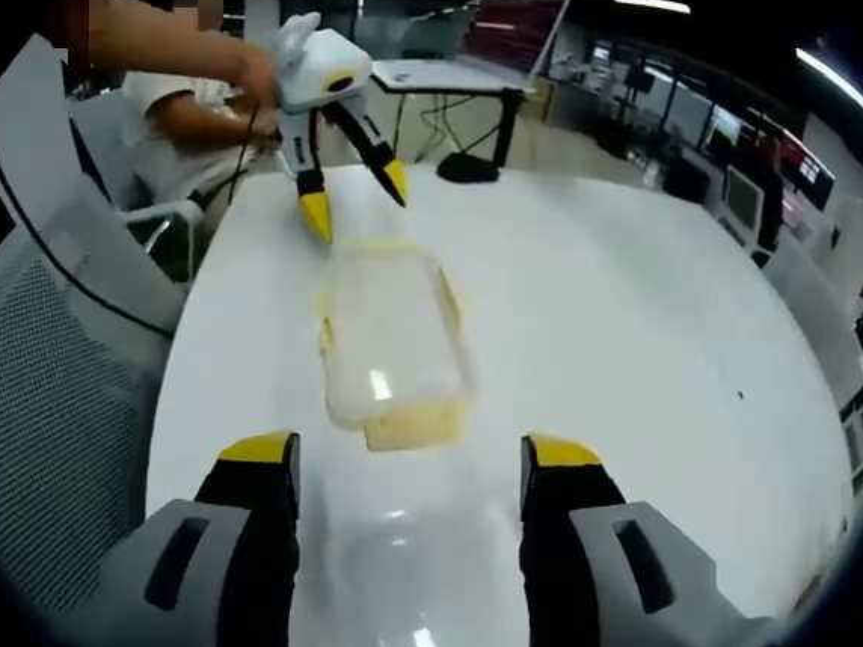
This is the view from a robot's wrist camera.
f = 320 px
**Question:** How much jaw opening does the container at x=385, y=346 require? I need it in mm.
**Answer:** 113 millimeters.

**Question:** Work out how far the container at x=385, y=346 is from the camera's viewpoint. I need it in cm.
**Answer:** 24 centimeters.

